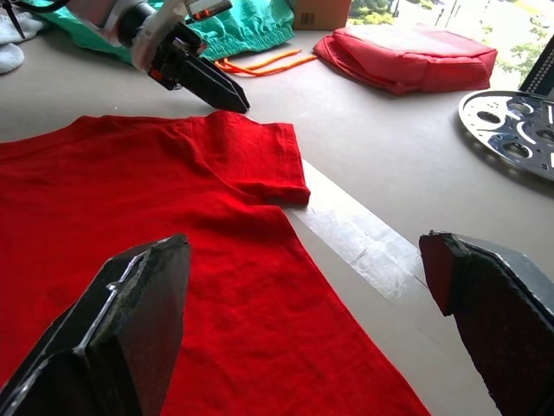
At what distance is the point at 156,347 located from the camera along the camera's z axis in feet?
0.233

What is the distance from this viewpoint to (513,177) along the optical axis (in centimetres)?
34.0

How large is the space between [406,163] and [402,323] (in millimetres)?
180

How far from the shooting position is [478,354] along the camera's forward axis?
77 mm

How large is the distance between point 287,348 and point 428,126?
318mm

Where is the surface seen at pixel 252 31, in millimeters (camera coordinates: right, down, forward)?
(-37, -273, 528)

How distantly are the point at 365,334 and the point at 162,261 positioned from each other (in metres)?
0.165

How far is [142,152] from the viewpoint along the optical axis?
1.024 feet

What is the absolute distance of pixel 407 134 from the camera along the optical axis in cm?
38.3

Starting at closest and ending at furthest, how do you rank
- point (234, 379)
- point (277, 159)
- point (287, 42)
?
point (234, 379)
point (277, 159)
point (287, 42)

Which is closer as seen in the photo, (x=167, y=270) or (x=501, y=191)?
(x=167, y=270)

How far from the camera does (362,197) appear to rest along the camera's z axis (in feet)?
0.987

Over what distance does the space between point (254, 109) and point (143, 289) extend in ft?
1.151

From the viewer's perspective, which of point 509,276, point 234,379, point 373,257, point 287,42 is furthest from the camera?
point 287,42

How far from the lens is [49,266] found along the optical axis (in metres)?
0.234

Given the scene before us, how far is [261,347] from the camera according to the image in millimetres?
200

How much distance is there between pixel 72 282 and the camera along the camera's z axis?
0.226 m

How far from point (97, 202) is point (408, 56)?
0.409m

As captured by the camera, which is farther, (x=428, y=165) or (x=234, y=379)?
(x=428, y=165)

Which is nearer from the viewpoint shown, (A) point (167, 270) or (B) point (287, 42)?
(A) point (167, 270)

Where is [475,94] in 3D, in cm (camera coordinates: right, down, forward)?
(26.0, -14.6, 43.8)

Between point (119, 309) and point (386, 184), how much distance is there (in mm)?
290

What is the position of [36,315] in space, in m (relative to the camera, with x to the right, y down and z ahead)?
(-0.149, 0.067, 0.211)
